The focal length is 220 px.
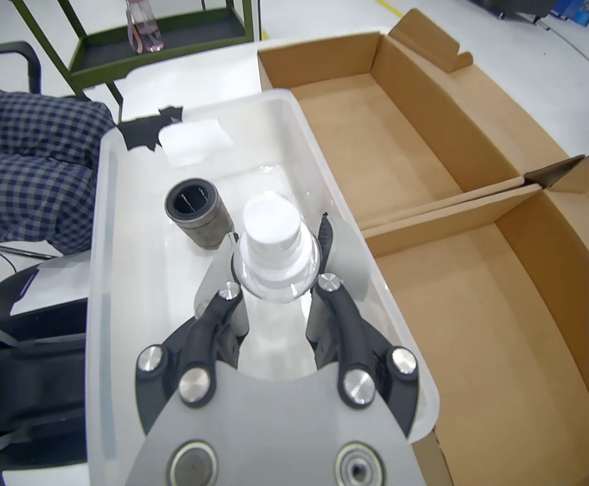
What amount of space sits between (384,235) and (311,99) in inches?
11.36

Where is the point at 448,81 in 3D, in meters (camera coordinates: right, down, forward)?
(0.270, -0.253, 0.339)

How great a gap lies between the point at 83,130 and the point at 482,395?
822mm

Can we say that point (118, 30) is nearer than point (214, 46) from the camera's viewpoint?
No

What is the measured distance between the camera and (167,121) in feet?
0.71

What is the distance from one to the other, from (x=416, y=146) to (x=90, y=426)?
43.6 cm

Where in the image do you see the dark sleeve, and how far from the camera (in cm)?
(198,217), 19.9 cm

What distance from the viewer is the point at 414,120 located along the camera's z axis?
32.7cm

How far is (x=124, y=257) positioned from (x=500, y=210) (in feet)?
1.28

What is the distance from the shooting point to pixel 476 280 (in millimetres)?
233

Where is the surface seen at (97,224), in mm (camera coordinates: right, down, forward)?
(-147, -7, 166)

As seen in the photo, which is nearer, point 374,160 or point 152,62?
point 374,160

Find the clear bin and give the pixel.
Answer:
(317, 152)

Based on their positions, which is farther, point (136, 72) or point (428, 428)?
point (136, 72)

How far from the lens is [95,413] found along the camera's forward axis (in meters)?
0.12

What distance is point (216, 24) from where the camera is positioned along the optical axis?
886 mm

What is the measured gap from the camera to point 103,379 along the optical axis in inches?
5.05

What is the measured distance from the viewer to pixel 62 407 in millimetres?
418

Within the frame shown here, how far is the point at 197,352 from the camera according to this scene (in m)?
0.07
